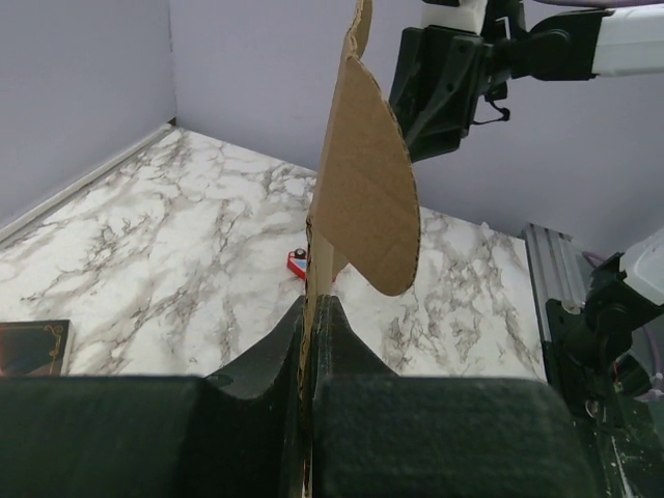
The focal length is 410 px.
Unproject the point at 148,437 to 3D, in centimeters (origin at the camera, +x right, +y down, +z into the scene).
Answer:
(-1.4, 1.4, 3.1)

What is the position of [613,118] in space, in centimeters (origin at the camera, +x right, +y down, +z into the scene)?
(44.4, -21.7, 64.3)

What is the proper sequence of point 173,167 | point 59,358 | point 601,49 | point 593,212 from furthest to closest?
1. point 593,212
2. point 173,167
3. point 59,358
4. point 601,49

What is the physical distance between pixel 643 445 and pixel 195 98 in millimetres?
907

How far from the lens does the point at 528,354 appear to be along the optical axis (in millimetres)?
552

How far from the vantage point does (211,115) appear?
32.58 inches

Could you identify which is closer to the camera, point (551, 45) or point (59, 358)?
point (551, 45)

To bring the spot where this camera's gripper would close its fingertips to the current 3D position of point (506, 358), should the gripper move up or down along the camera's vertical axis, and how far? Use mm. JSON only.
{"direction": "down", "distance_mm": 120}

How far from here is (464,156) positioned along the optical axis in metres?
0.74

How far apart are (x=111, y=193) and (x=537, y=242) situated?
74.0cm

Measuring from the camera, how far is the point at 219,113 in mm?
819

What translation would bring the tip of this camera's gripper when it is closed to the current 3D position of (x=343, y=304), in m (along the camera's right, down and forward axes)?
(0.018, 0.049, 0.398)

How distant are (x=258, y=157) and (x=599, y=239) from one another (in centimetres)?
67.5

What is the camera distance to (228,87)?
0.78 metres

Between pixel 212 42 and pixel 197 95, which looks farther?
pixel 197 95

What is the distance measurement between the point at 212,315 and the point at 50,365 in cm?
16.6

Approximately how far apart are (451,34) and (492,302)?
0.42 meters

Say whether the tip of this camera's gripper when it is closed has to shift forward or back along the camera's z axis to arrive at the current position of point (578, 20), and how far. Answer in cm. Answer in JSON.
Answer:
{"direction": "forward", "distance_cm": 14.8}

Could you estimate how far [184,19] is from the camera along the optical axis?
720 mm

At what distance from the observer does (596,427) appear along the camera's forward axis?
48.3 centimetres

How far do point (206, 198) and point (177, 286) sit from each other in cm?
19.5

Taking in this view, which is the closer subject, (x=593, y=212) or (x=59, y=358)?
(x=59, y=358)

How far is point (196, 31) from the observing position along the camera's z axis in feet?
2.39

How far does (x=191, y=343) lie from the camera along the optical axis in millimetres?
455

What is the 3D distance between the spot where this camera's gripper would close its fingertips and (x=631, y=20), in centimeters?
32.0

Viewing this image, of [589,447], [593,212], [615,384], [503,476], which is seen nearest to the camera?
[503,476]

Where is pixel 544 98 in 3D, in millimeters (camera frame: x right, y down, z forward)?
(337, -253, 652)
